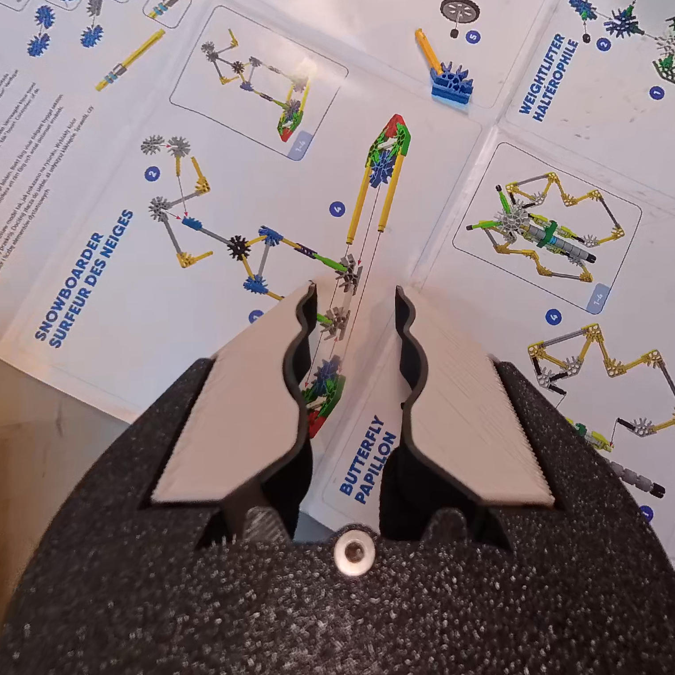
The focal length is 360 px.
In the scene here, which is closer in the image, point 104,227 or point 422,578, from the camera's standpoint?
point 422,578

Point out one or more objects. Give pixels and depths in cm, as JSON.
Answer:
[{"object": "printed instruction sheet", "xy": [119, 278], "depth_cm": 15.7}]

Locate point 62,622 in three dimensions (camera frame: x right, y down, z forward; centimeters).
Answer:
(-3.7, 3.8, 5.2)

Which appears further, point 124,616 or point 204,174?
point 204,174

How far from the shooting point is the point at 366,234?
6.07 inches

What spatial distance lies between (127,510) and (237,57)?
18.5 cm

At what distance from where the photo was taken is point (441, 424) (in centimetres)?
7.7

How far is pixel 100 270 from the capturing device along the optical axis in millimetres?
158

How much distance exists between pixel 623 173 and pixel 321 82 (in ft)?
0.470

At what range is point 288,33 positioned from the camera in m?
0.162

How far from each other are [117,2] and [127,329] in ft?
0.494

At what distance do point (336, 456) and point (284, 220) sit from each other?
0.103 m

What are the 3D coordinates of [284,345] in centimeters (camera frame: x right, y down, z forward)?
(-1.4, 0.2, 10.2)

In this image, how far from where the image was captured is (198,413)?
8.2cm

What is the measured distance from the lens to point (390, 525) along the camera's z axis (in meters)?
0.144

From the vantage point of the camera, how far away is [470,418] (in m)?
0.077

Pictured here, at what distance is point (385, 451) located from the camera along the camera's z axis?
0.148 metres

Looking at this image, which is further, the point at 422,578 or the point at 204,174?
the point at 204,174
